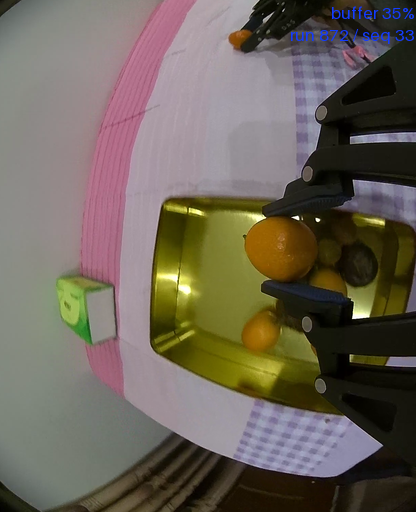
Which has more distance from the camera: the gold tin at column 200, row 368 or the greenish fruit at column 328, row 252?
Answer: the gold tin
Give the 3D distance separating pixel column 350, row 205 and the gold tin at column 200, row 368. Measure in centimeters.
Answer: 22.1 cm
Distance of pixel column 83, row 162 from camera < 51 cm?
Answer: yes
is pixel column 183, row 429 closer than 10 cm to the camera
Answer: no
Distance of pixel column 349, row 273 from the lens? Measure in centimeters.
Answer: 14.3 cm
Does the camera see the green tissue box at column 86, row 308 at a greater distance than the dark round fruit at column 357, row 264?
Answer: yes
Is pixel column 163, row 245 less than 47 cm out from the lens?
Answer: yes
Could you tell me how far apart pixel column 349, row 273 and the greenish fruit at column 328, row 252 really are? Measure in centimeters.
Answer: 2.6 cm
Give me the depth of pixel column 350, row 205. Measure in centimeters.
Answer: 15.8 cm
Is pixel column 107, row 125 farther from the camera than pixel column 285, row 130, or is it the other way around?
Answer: pixel column 107, row 125
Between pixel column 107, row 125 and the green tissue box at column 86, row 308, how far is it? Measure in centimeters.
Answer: 35.4 cm
